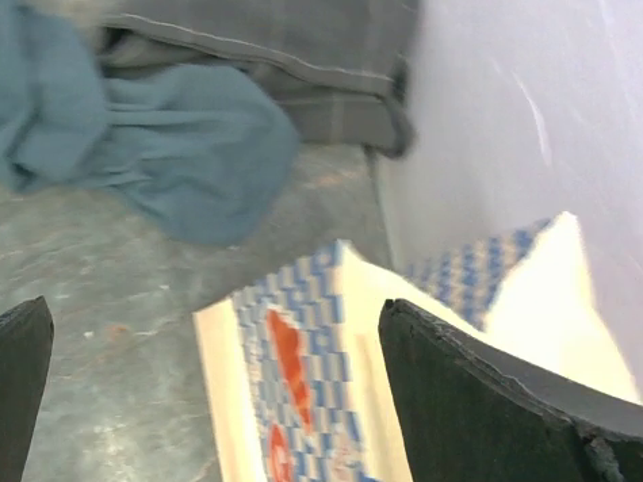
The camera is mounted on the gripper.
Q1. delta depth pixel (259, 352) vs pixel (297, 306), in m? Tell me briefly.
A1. Something like 0.063 meters.

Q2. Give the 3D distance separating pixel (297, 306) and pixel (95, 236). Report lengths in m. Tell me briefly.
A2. Somewhere around 0.247 meters.

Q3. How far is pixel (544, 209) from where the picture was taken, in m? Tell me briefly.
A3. Estimated at 0.463 meters.

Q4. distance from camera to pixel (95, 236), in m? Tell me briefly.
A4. Looks like 0.461 meters.

